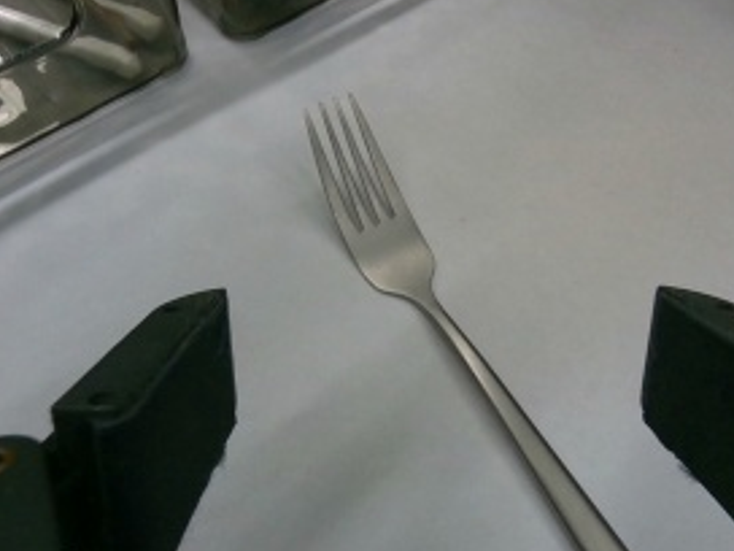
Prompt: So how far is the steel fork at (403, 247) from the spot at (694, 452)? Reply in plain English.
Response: About 4.4 inches apart.

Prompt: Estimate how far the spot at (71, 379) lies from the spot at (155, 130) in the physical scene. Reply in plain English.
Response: approx 3.5 inches

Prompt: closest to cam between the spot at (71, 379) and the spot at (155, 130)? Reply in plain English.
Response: The spot at (71, 379) is nearer the lens.

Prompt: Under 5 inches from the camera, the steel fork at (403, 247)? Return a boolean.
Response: false

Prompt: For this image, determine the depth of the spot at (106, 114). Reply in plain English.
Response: It's roughly 8.0 inches from the lens.

